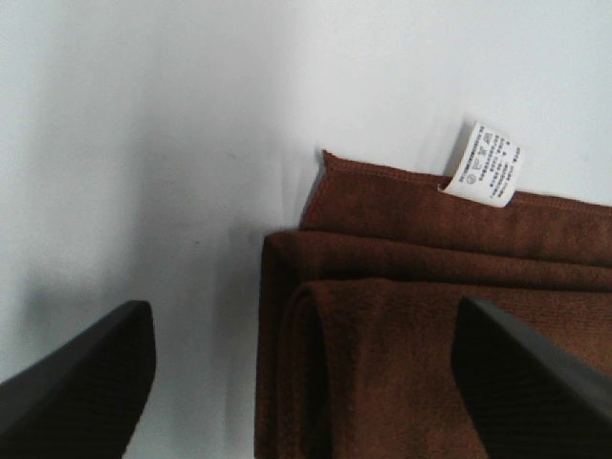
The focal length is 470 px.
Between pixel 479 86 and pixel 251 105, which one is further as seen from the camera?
pixel 479 86

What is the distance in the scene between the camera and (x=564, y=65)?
215 millimetres

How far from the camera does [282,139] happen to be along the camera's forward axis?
0.550 ft

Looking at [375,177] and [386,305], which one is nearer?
[386,305]

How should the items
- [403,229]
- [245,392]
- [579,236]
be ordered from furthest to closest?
[579,236], [403,229], [245,392]

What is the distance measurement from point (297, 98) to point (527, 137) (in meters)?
0.10

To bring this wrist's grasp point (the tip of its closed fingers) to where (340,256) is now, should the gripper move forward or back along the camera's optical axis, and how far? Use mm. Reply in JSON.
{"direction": "forward", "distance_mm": 43}

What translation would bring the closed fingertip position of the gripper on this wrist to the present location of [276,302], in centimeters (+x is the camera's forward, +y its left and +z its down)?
(3.9, 0.9, 0.0)

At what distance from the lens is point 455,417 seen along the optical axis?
0.14 meters

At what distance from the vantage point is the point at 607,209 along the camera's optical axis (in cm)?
21.9

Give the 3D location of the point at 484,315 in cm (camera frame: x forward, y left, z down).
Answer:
(10.6, -4.0, 2.4)

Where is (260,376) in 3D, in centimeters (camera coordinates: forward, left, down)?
(15.8, 1.5, 5.6)

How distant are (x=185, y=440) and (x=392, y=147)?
12.6 cm

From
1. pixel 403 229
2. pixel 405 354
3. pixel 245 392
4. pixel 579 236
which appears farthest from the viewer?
pixel 579 236

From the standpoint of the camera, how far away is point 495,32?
0.20m

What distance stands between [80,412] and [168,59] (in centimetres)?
11.1

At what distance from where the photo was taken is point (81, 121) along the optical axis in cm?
14.5

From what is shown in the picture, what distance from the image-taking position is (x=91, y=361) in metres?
0.09

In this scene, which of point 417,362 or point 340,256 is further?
point 340,256

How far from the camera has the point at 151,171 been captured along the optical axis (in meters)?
0.15

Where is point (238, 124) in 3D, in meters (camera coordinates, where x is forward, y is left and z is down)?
(0.162, 0.023, -0.029)

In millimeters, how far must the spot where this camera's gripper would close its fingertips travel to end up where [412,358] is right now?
37

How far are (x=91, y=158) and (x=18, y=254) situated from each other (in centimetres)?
3.5

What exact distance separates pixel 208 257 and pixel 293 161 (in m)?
0.04

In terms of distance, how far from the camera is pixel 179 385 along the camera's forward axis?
15.3cm

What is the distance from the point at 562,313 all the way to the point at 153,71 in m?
0.17

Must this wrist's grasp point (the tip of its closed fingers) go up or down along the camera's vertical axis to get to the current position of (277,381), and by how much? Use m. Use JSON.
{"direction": "down", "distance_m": 0.022}
